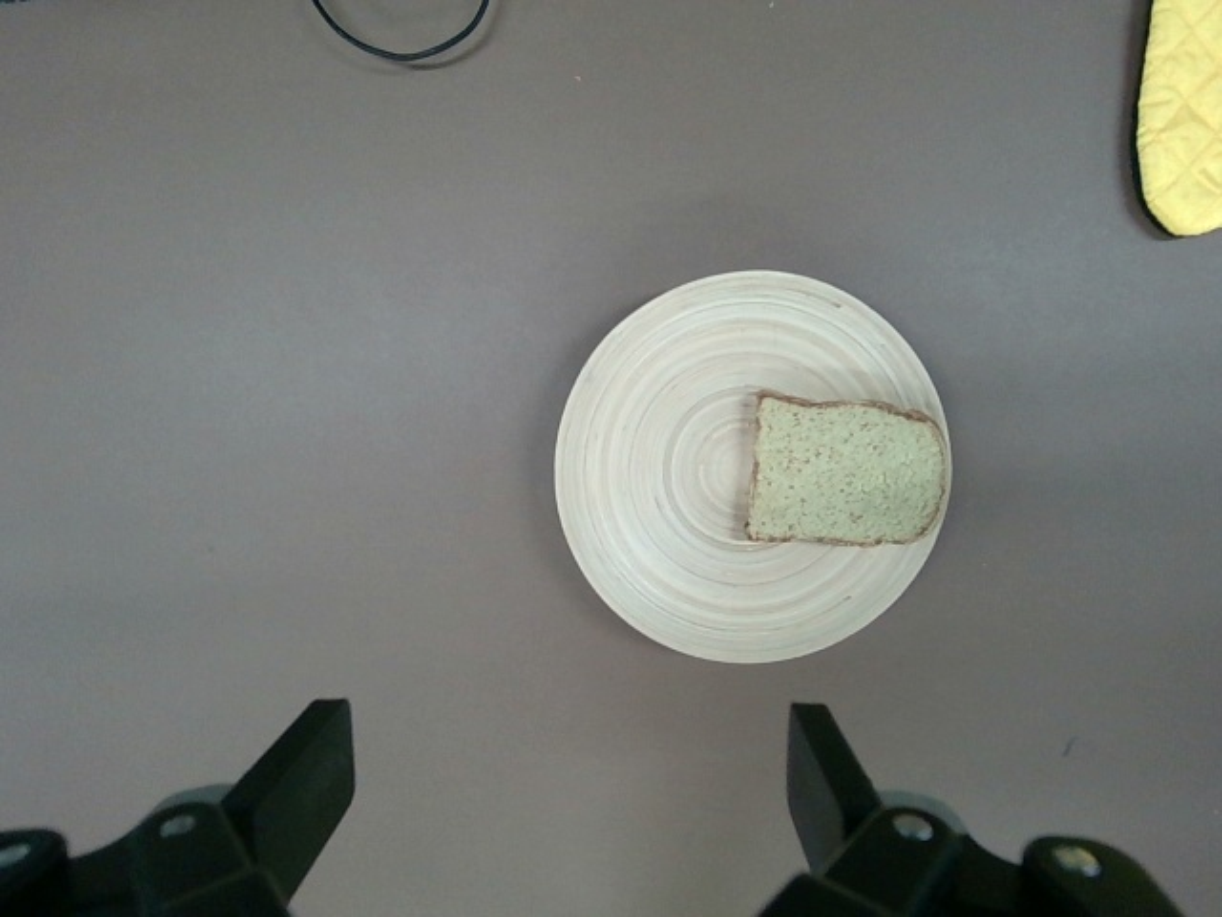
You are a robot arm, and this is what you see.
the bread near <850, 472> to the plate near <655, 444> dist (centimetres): 15.1
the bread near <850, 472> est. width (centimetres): 13.9
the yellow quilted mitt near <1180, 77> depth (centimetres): 54.8
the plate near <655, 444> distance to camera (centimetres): 59.1
